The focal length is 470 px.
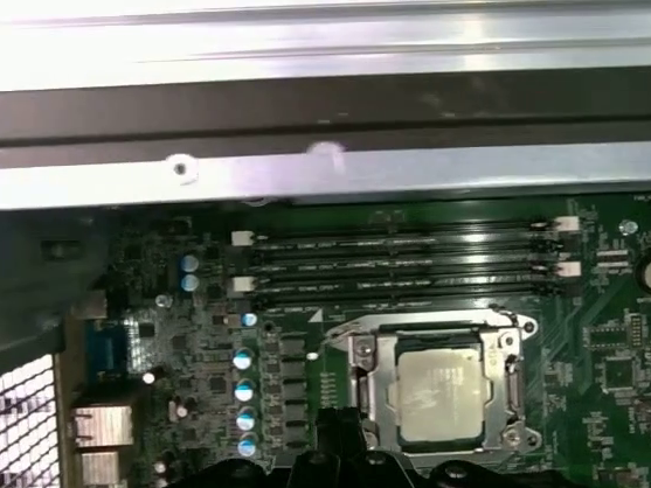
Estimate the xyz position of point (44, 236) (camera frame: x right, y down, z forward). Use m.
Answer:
(-0.081, -0.002, 0.130)

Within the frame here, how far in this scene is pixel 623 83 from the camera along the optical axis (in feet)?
0.245

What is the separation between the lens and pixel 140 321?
220mm

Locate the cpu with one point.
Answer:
(443, 391)

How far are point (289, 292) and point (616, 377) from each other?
169 millimetres

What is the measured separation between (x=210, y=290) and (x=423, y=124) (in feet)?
0.553

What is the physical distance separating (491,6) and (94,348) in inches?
10.23

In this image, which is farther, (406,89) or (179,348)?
(179,348)

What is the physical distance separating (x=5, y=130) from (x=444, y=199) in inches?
7.38

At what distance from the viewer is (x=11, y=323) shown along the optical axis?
12.8 cm

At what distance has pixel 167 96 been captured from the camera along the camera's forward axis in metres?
0.071

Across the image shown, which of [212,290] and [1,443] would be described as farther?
[212,290]

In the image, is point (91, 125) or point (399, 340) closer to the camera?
point (91, 125)

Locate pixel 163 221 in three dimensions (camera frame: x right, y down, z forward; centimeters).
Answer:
(-7.8, -1.1, 22.0)

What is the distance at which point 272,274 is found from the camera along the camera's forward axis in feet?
0.723

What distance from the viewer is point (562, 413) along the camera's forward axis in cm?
23.2

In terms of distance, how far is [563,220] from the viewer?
0.214 metres

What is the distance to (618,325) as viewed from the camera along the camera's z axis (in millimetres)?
233
